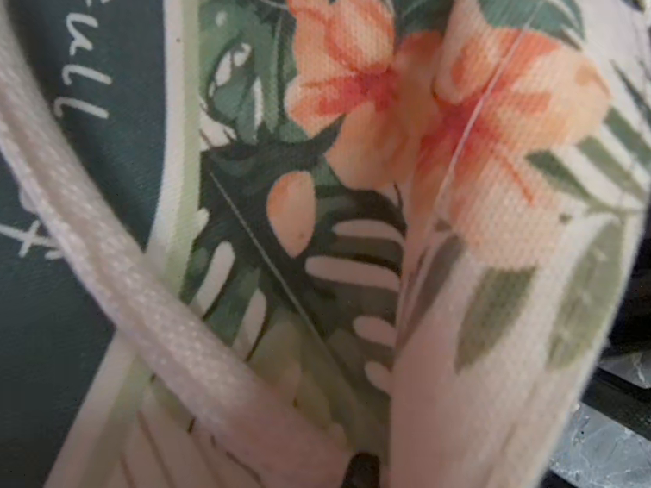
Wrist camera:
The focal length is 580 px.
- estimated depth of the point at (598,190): 72 millimetres
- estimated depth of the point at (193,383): 123 millimetres
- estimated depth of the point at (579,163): 73 millimetres
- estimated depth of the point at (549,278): 72 millimetres
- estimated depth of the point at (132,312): 128 millimetres
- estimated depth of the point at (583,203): 72 millimetres
